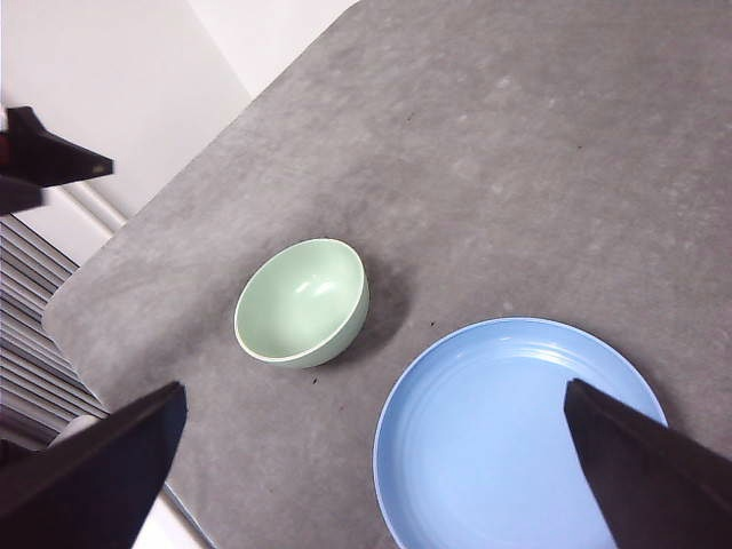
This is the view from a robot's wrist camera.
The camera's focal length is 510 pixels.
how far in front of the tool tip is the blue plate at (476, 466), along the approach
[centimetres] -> 19.4 centimetres
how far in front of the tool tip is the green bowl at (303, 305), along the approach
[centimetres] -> 38.5 centimetres
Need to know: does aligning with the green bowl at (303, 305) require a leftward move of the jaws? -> yes
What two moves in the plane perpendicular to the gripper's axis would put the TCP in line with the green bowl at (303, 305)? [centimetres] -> left: 7.5 centimetres / down: 15.5 centimetres
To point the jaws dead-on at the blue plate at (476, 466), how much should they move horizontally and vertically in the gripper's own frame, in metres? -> right: 0.073 metres / down: 0.194 metres
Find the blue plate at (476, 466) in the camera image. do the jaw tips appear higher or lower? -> higher
